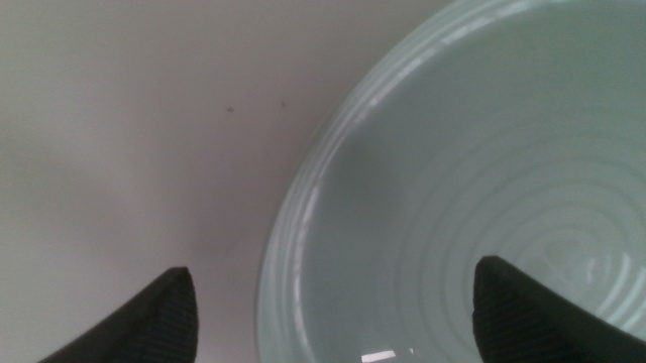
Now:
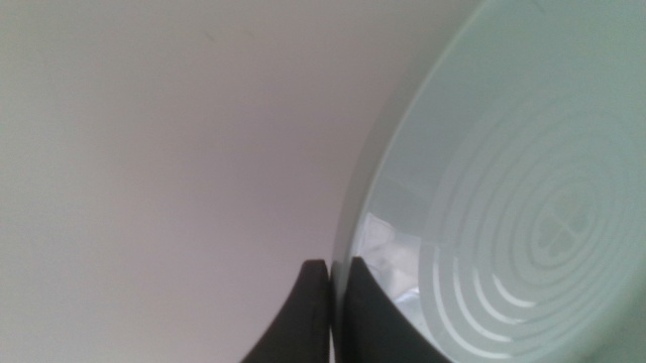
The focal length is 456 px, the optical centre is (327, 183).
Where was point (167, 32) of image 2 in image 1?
[196, 97]
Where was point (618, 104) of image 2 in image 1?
out of view
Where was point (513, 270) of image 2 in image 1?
out of view
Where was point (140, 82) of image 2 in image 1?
[162, 162]
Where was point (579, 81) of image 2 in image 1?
out of view
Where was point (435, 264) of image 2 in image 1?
out of view
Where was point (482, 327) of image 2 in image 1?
out of view
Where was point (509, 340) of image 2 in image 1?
out of view
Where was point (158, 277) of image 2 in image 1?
out of view
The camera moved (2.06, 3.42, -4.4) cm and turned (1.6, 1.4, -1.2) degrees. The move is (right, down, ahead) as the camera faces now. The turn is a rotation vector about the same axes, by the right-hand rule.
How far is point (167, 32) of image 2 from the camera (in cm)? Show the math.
Match in image 1: (196, 97)
Lens distortion: small
With the camera's turn undone = (196, 97) rotated by (-1.6, -1.4, 1.2) degrees = (186, 107)
Shift in y = 107 - 32 = 75 px
Pixels from centre = 107 - 183 = -76 px
Depth = (focal length * move down - pixels from centre * move ahead) / shift = (456 * 3.42 - (-76) * (-4.4)) / 75 = (1559.52 - 334.4) / 75 = 1225.12 / 75 = 16.3 cm
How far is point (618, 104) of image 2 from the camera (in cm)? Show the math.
Match in image 1: out of view, so can't triangulate
Depth: about 14.6 cm
